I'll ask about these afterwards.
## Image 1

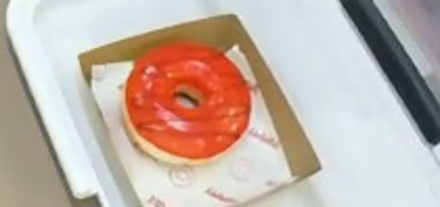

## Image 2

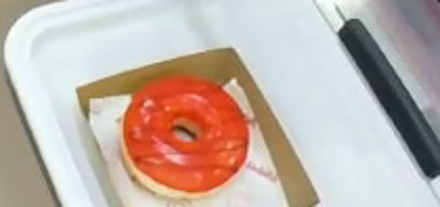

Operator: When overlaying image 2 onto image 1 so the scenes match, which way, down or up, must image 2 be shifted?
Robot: Up.
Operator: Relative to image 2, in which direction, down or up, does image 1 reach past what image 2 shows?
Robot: Down.
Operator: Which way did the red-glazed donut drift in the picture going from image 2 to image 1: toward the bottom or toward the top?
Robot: Toward the top.
